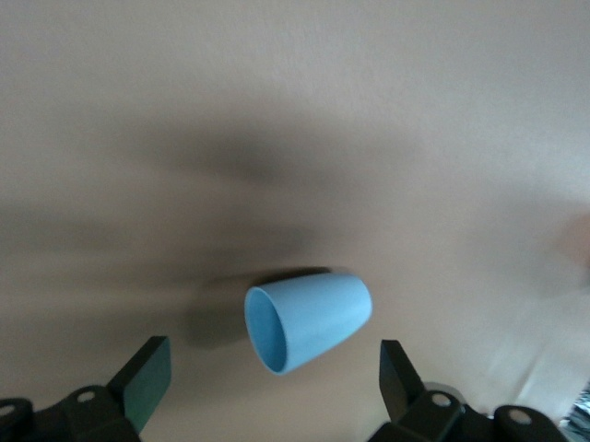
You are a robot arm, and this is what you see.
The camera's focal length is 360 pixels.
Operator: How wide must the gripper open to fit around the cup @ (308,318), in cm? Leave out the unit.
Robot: 6.9
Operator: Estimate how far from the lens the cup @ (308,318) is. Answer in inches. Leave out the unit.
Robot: 11.5
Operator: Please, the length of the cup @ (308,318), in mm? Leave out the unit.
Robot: 120
